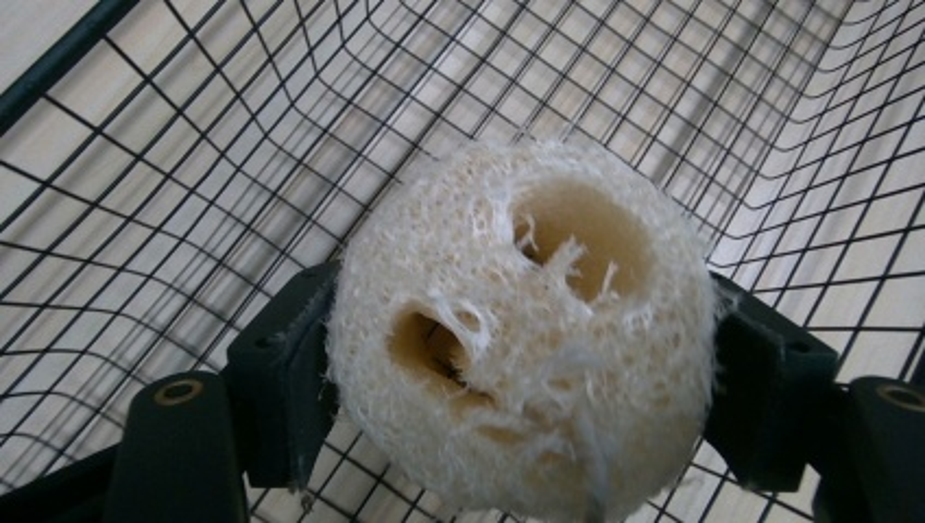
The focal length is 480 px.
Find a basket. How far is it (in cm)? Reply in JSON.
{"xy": [707, 92], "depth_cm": 17.6}
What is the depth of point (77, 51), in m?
0.075
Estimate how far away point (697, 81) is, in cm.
17.6
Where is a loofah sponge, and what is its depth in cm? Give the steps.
Position in the image: (522, 325)
Edges: (331, 325), (710, 336)
Size in pixels = sqrt((710 - 331)**2 + (336 - 325)**2) = 379 px
Actual size ~ 5.6 cm
Distance = focal length * actual size / size in pixels = 480 * 5.6 / 379 = 7.1 cm
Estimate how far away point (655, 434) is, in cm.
6.5
